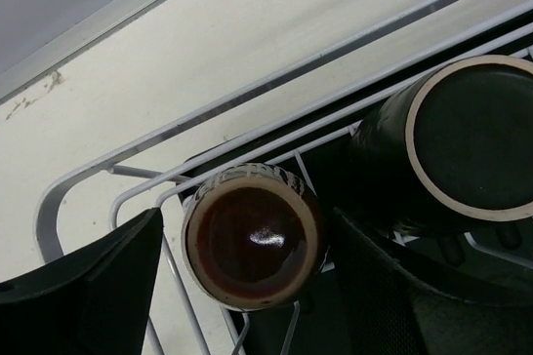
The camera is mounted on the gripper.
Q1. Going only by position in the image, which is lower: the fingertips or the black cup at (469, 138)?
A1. The fingertips are lower in the image.

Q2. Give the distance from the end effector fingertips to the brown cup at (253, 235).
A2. 18 millimetres, roughly.

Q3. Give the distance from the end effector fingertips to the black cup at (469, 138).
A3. 80 millimetres, roughly.

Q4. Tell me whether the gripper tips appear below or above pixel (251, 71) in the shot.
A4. In the shot, the gripper tips are below pixel (251, 71).

